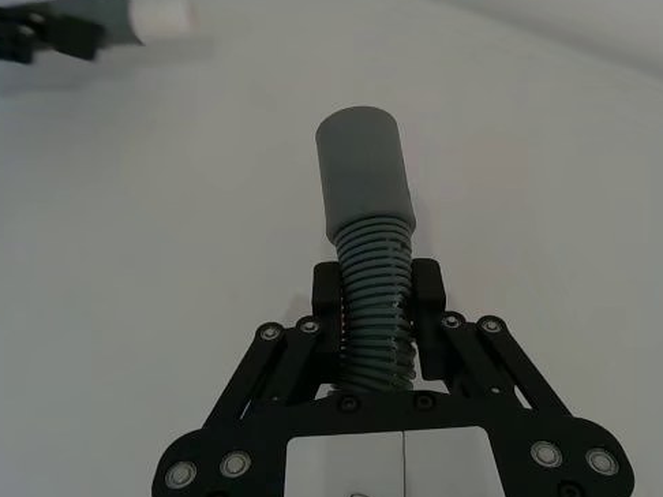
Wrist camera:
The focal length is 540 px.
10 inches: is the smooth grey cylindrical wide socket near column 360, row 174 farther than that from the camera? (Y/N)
N.
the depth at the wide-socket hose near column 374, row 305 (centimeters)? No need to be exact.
Maybe 17 centimeters.
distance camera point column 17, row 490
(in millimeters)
I'd estimate 228 millimeters.
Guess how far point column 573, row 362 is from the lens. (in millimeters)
Roughly 215 millimeters.
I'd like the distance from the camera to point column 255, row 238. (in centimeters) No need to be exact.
I'd estimate 26 centimeters.
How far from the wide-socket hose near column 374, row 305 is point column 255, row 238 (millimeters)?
About 112 millimeters, straight-line.
